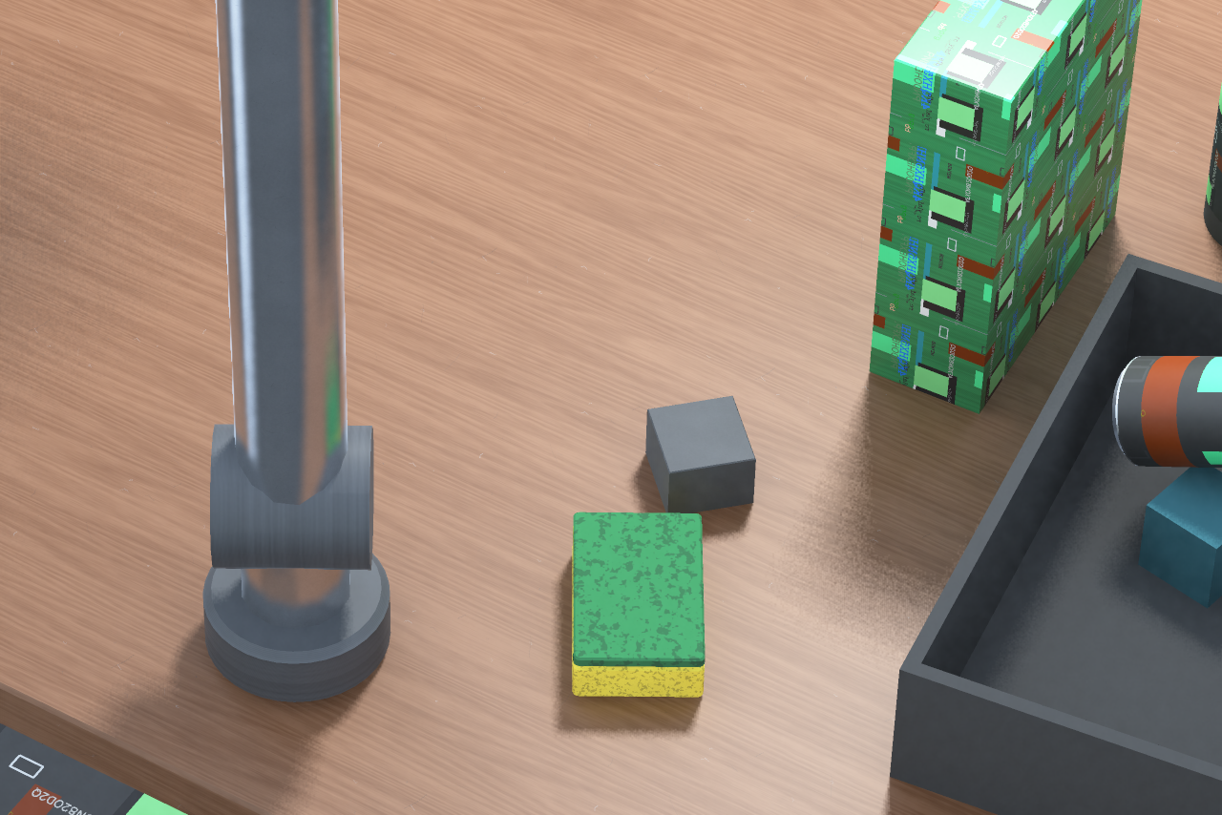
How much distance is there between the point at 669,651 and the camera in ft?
7.78

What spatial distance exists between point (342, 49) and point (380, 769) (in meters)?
0.50

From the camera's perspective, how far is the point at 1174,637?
7.932 feet

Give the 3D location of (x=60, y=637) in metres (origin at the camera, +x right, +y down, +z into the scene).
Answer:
(-0.260, 0.109, 2.407)

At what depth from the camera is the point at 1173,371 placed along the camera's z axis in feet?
7.92

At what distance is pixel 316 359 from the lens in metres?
2.25

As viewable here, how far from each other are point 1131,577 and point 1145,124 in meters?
0.33

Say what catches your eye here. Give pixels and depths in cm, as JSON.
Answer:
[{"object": "sponge", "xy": [638, 604], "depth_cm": 239.1}, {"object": "box", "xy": [995, 181], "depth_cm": 241.2}]

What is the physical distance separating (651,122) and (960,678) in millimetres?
476

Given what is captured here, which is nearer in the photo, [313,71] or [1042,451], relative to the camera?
[313,71]

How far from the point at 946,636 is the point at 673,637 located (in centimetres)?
13.0

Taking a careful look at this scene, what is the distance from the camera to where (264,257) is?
2.20 meters

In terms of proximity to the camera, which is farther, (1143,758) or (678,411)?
(678,411)

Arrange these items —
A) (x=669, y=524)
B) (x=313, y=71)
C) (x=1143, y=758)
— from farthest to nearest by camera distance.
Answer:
(x=669, y=524), (x=1143, y=758), (x=313, y=71)

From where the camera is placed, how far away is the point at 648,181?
8.647ft

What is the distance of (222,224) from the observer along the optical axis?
8.552 feet

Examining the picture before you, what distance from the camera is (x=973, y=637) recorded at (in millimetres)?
2399

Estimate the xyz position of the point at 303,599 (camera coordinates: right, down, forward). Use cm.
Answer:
(-14.2, 8.9, 235.4)
